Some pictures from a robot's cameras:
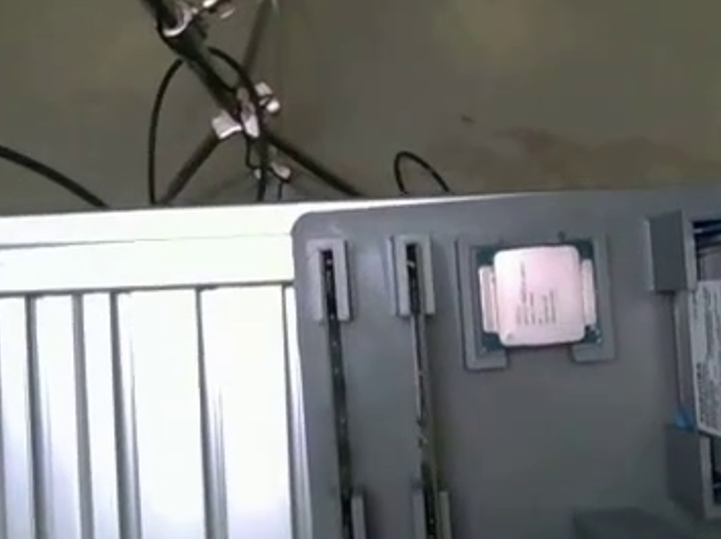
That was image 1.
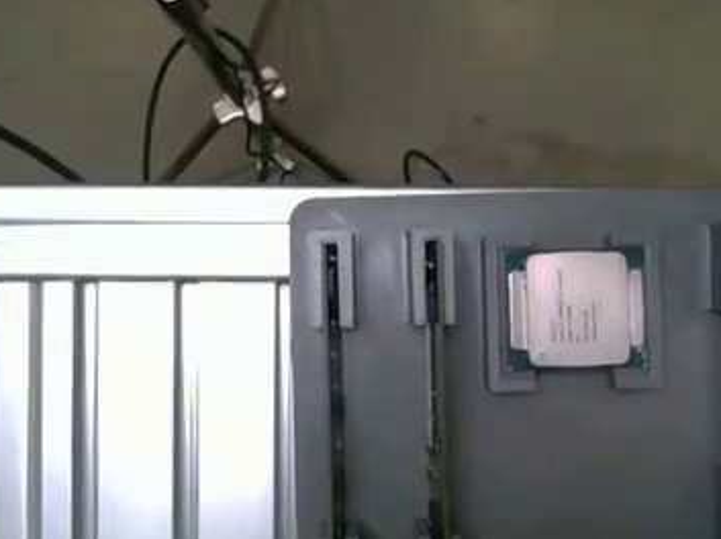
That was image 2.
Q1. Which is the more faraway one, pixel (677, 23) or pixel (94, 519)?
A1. pixel (677, 23)

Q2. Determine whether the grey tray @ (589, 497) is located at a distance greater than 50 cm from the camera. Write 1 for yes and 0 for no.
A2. 0

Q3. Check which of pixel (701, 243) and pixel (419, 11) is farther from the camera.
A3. pixel (419, 11)

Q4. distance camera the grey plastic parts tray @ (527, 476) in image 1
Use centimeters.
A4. around 35.8 cm

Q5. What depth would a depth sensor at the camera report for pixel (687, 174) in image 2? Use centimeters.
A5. around 118.8 cm

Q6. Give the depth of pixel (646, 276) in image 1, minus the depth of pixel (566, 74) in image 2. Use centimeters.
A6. -83.4 cm

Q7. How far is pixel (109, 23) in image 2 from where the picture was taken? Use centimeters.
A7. around 118.5 cm

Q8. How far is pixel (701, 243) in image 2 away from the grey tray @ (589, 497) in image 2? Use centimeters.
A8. around 10.7 cm

